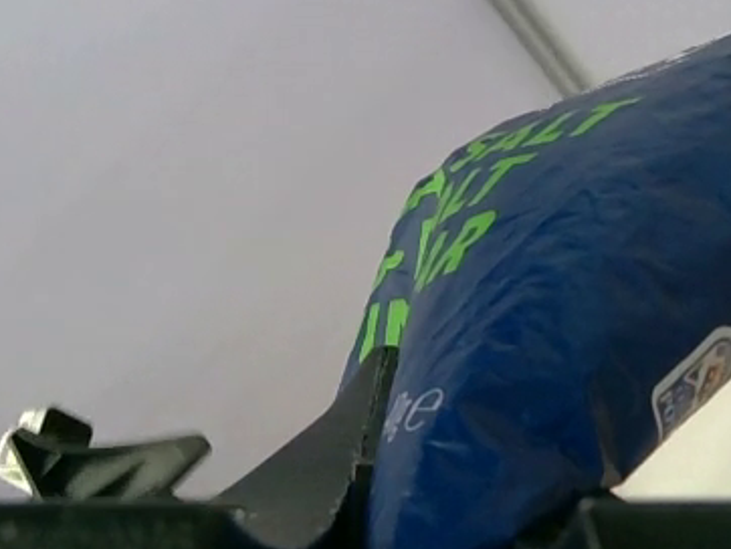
<question>Which is nearer to us in this shot, the surface at (67, 291) or the surface at (431, 57)?</question>
<answer>surface at (67, 291)</answer>
<question>Measure the surface at (95, 354) to the surface at (572, 449), straight line. I need it in inches. Number only.</question>
<answer>29.5</answer>
<question>How far away does the surface at (564, 7) sit from the point where this was shot? I need it in inches. Number only.</question>
<answer>33.6</answer>
